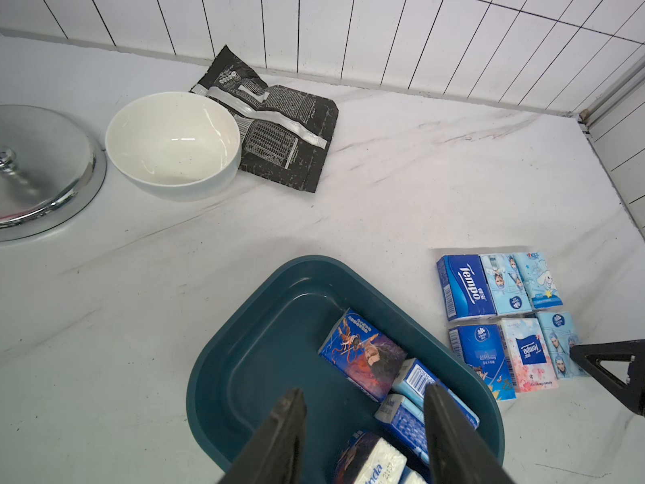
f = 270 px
Question: Estimate depth: the spot at x=190, y=439. Roughly is fine.
Answer: 25 centimetres

Question: is the spot at x=454, y=432 nearer to camera compared to the spot at x=574, y=173
Yes or no?
Answer: yes

Question: If you stretched a string from the spot at x=56, y=332 straight to the spot at x=454, y=432, how long would it be? Roughly is fine.
Answer: 33 centimetres

